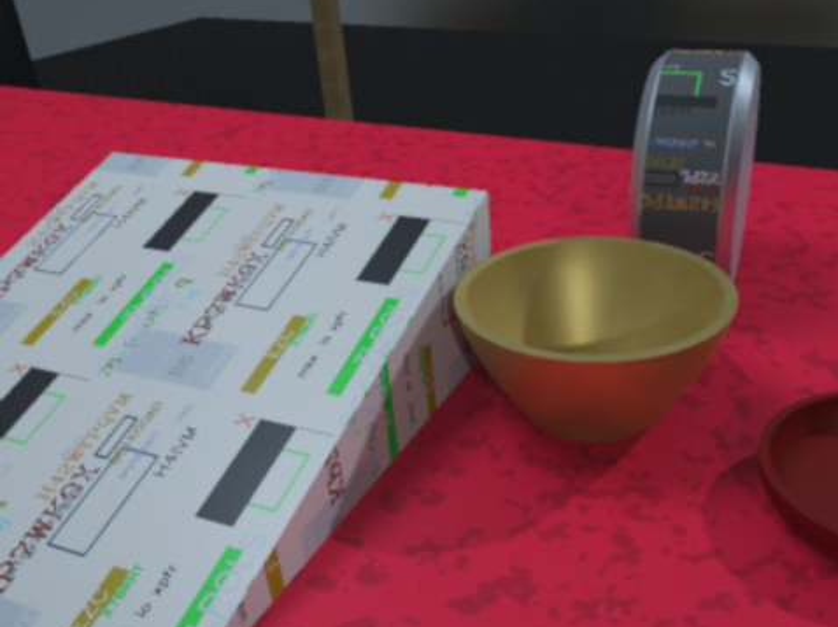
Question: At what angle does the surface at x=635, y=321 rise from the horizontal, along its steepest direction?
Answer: ~60 degrees

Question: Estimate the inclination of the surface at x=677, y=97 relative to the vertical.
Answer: ~53 degrees

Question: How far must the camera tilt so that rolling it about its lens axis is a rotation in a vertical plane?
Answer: ~27 degrees

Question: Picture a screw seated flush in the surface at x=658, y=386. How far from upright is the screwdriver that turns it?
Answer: ~66 degrees

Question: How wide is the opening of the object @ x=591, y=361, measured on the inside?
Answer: ~0.07 m

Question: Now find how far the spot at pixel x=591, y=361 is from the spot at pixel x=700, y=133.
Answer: ~0.11 m

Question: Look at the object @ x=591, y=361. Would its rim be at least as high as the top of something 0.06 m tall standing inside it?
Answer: no

